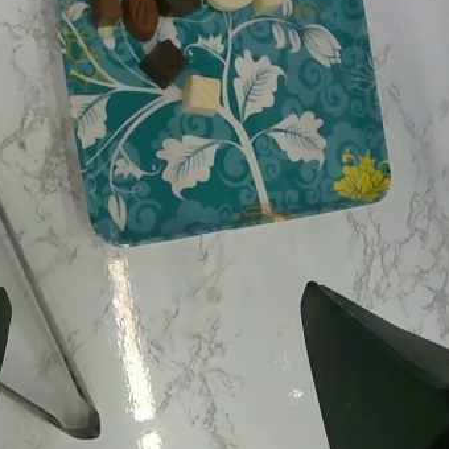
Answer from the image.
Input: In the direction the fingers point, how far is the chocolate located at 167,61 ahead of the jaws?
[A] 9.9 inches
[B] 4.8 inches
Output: A
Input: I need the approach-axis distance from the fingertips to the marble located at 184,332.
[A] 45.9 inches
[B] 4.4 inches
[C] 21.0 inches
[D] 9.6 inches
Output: B
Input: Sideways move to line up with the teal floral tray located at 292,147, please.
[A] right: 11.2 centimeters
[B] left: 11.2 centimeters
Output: A
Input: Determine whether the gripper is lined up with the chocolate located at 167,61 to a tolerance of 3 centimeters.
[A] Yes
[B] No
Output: B
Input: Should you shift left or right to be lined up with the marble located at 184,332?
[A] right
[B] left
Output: A
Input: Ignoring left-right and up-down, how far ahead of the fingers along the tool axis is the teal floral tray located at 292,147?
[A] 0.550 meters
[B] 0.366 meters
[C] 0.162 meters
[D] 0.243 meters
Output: D
